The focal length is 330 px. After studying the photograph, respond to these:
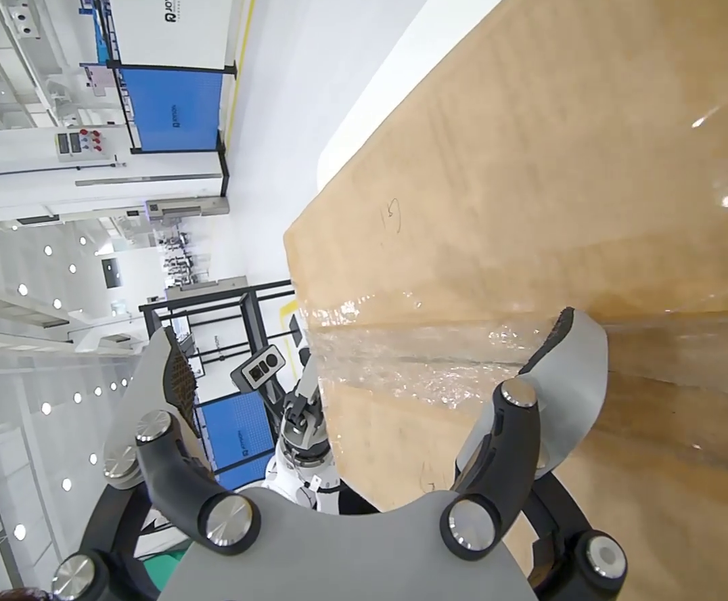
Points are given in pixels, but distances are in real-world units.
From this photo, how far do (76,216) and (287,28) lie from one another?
4053 mm

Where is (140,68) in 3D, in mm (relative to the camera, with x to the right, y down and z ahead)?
(-2119, -2185, 2874)

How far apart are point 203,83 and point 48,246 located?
11.851ft

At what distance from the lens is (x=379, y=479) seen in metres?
0.242

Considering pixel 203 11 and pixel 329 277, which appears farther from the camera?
pixel 203 11

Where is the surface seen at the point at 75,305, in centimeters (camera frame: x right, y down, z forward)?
(-450.6, 8.3, 485.6)

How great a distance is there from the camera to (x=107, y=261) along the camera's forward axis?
495.0 cm

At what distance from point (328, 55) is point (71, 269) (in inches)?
212.36

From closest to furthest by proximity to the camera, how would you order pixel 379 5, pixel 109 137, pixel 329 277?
pixel 329 277 → pixel 379 5 → pixel 109 137

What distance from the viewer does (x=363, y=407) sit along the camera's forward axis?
24.5 cm

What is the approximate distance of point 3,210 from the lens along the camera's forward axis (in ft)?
11.156

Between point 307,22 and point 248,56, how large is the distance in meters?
1.321

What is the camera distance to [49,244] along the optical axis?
4.588m

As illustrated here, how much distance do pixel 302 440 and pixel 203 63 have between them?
3.896 metres

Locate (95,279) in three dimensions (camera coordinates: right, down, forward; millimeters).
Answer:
(-4281, -320, 4975)

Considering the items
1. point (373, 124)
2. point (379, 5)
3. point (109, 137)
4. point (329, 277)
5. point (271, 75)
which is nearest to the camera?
point (329, 277)

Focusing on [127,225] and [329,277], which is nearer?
[329,277]

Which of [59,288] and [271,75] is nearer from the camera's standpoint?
[271,75]

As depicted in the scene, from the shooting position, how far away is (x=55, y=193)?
3.600 meters

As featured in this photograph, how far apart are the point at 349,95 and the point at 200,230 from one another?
14.875 ft

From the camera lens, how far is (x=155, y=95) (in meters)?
3.240

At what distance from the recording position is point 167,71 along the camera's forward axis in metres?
2.991

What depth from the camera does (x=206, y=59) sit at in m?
2.971
